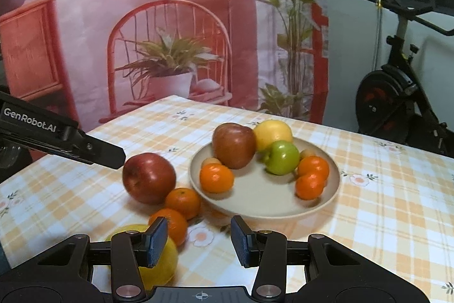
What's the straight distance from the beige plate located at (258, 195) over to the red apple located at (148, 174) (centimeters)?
13.2 centimeters
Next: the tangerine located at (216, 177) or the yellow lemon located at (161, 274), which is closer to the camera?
the yellow lemon
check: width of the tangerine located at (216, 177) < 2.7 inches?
yes
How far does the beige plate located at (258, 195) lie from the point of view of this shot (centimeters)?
28.1 centimeters
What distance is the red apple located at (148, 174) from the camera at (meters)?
0.260 meters
